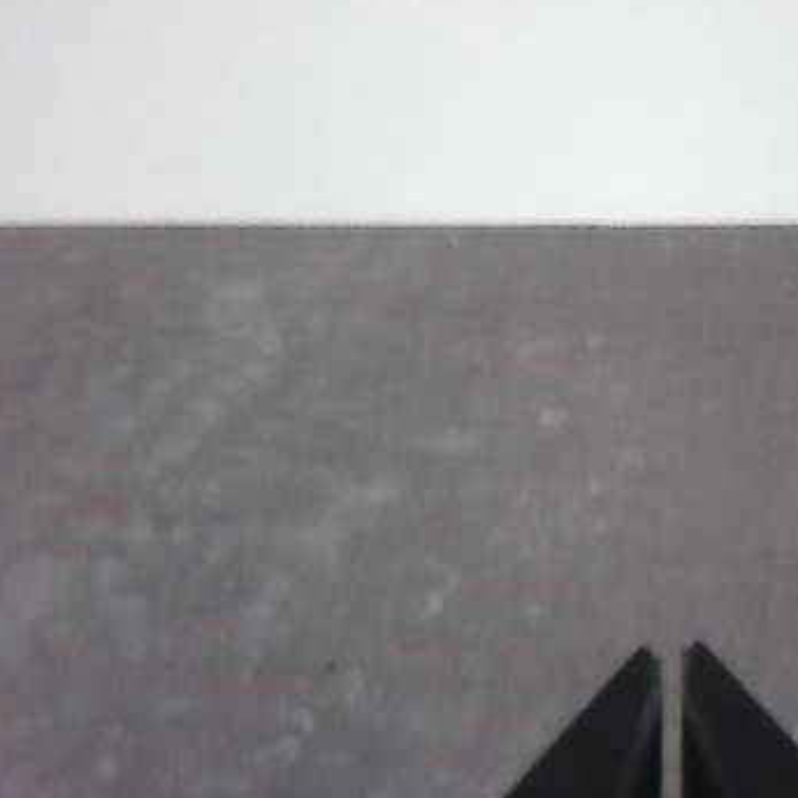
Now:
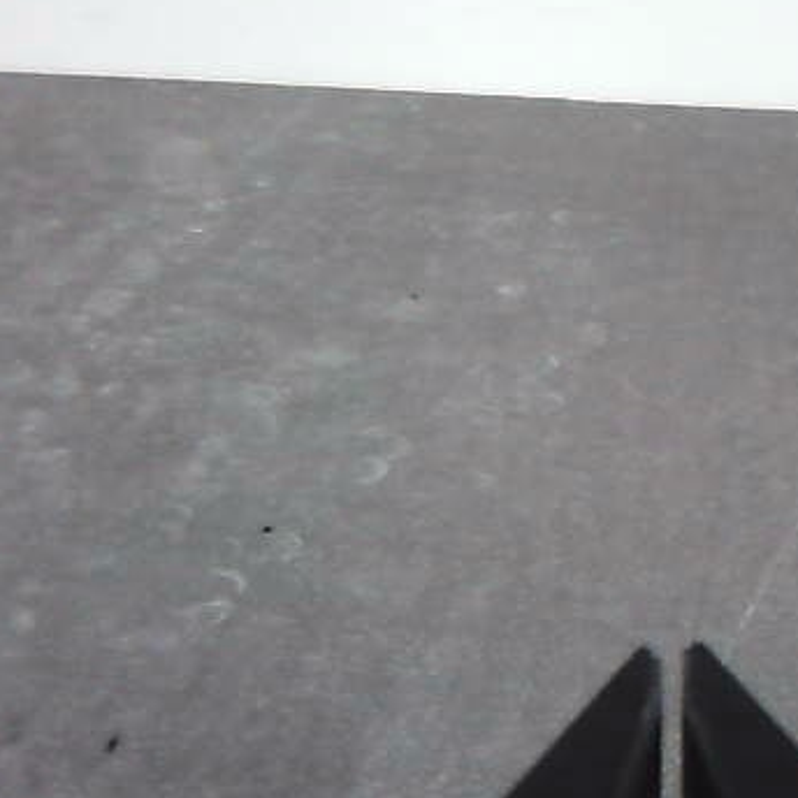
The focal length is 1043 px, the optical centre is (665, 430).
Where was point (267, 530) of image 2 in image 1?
[332, 669]
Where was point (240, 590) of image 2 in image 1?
[308, 731]
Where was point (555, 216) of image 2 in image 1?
[592, 342]
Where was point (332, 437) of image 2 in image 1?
[389, 573]
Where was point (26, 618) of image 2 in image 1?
[110, 766]
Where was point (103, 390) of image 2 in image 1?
[174, 536]
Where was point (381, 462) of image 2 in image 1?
[436, 597]
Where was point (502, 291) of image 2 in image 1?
[544, 418]
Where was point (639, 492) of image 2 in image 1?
[683, 617]
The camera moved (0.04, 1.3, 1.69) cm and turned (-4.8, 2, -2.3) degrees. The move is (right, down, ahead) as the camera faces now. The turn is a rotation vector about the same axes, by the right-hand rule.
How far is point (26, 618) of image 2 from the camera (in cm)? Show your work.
Match in image 1: (110, 766)
Lens distortion: small
Without the rotation = (110, 766) rotated by (4.8, -2, 2.3) degrees = (64, 654)
Shift in x = 64 - 26 = 38 px
Pixels from centre = 64 - 665 = -601 px
Depth = (focal length * move right - pixels from centre * move ahead) / shift = (1043 * 0.04 - (-601) * 1.69) / 38 = (41.72 - (-1015.69)) / 38 = 1057.41 / 38 = 27.8 cm
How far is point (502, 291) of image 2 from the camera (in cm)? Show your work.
Match in image 1: (544, 418)
Lens distortion: small
Without the rotation = (544, 418) rotated by (4.8, -2, 2.3) degrees = (509, 324)
Shift in y = 324 - 291 = 33 px
Pixels from centre = 324 - 430 = -106 px
Depth = (focal length * move down - pixels from centre * move ahead) / shift = (1043 * 1.3 - (-106) * 1.69) / 33 = (1355.9 - (-179.14)) / 33 = 1535.04 / 33 = 46.5 cm
